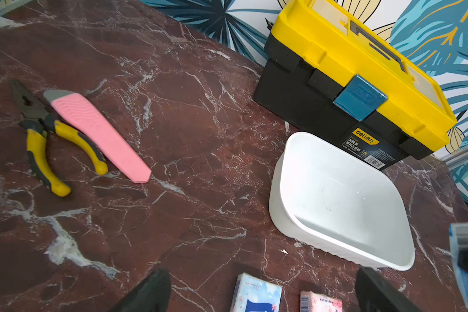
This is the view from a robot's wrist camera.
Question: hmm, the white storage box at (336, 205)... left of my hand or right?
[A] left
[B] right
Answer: B

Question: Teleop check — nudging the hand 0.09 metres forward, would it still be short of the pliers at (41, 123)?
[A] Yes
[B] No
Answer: A

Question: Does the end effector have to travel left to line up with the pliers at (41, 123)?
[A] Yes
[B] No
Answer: A

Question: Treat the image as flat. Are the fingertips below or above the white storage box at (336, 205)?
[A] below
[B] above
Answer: A

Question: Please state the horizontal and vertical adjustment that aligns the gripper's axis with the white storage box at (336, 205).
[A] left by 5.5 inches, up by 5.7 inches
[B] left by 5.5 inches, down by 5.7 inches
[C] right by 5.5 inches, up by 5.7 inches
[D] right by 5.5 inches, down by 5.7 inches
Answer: D

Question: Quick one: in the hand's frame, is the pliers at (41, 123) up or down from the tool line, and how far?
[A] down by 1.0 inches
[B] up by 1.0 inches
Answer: B

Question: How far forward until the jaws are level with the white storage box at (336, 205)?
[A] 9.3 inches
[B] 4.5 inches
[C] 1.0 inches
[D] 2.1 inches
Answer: A

